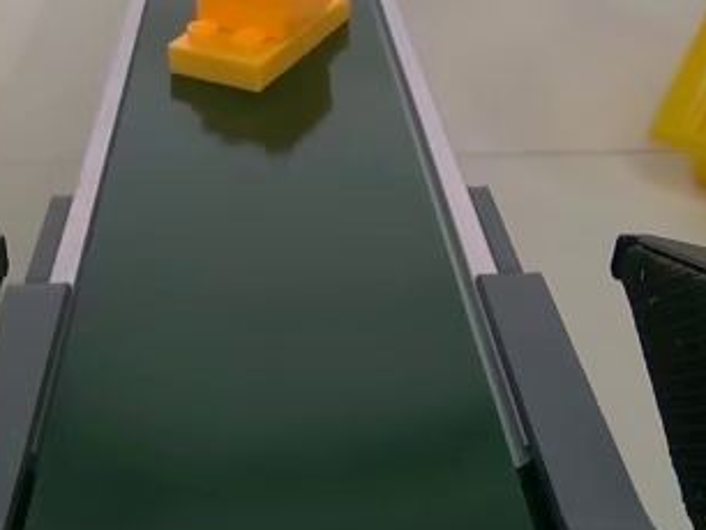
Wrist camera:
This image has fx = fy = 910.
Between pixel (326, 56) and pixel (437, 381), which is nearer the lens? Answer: Pixel (437, 381)
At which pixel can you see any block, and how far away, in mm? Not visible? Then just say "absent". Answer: (261, 10), 253 millimetres
